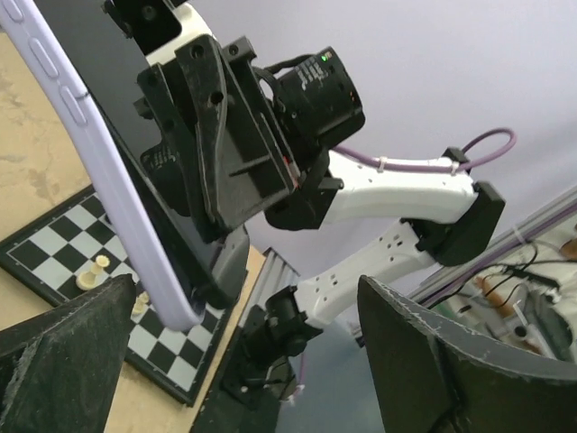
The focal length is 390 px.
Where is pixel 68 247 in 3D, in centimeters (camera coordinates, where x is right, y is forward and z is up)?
(-30.0, 50.9, -4.2)

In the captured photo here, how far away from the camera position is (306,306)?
0.569 m

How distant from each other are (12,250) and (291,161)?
407 millimetres

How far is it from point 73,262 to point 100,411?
451 millimetres

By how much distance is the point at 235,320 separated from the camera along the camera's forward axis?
68.3cm

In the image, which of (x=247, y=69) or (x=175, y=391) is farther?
(x=175, y=391)

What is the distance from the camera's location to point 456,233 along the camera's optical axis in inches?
18.55

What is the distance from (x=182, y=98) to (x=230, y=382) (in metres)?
0.487

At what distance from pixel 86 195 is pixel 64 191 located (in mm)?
36

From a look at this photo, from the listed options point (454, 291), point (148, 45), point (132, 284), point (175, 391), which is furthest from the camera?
point (454, 291)

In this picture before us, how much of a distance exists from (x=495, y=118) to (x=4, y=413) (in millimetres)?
808

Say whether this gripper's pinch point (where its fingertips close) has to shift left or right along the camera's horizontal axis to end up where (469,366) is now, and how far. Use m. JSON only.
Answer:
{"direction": "right", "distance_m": 0.049}

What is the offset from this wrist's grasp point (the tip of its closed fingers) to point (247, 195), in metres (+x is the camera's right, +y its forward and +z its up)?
(-0.005, 0.055, 0.037)

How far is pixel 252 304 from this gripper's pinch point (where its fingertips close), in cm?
61.6

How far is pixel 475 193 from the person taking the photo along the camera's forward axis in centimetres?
44.2

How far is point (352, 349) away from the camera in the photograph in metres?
0.894

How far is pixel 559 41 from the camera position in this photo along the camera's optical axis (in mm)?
662

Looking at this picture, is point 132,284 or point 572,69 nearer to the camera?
point 132,284

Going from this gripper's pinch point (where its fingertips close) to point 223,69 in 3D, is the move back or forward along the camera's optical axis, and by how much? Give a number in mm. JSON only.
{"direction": "forward", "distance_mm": 62}

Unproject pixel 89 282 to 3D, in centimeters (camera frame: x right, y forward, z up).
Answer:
(-25.8, 48.5, -8.6)

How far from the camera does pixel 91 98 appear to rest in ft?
0.361

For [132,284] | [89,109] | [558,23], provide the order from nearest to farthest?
[89,109] < [132,284] < [558,23]

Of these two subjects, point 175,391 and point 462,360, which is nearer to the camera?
point 462,360

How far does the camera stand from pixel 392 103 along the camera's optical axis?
741mm

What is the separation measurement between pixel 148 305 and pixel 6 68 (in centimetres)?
52.2

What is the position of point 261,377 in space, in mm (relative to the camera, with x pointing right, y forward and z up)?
(-44, 619, -260)

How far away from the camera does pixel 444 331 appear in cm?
9.1
